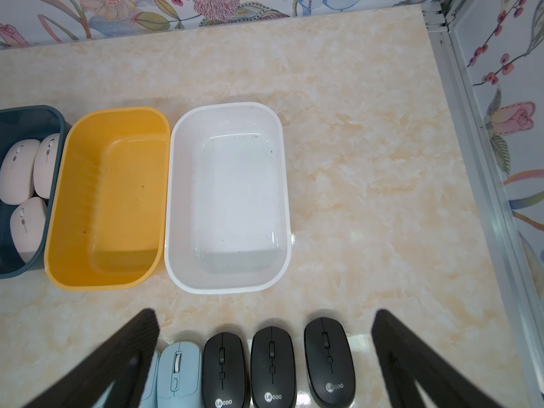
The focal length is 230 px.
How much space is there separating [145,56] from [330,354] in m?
0.571

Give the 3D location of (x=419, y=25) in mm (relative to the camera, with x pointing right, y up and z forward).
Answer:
(278, 313, 427)

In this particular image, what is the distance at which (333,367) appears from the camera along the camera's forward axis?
28.9 cm

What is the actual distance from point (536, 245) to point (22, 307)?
795 millimetres

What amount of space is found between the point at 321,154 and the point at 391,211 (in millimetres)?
136

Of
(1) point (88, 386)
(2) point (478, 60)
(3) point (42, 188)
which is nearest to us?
(1) point (88, 386)

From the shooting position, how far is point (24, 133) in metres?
0.387

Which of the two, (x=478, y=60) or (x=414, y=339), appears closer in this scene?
(x=414, y=339)

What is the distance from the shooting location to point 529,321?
0.341 m

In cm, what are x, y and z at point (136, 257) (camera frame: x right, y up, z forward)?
(-21.2, -7.7, 35.2)

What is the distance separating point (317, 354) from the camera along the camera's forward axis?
295 millimetres

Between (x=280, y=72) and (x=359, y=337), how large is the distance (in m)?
0.422

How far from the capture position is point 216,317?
13.10 inches

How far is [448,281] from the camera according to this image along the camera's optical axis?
0.334 metres

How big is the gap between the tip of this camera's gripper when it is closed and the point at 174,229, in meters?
0.248

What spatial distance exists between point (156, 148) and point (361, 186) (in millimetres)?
350

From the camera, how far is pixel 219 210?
0.363 metres

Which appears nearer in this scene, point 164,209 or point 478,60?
point 164,209

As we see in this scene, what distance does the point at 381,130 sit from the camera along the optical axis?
0.386 m

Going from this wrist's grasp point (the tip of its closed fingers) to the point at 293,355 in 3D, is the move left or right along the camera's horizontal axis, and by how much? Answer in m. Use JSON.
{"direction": "right", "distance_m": 0.030}

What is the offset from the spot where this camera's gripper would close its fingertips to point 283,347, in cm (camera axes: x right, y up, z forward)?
(1.7, -12.6, 20.6)

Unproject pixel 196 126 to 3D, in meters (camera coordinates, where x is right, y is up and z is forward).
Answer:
(-0.120, 0.114, 0.353)

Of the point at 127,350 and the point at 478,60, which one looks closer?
the point at 127,350

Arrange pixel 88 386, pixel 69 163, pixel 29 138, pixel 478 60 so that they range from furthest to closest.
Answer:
pixel 478 60 → pixel 29 138 → pixel 69 163 → pixel 88 386

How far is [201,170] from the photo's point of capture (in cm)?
37.7

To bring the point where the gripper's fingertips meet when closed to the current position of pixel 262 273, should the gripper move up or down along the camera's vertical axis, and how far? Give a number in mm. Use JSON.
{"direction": "down", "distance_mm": 46}

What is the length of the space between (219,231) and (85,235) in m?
0.210
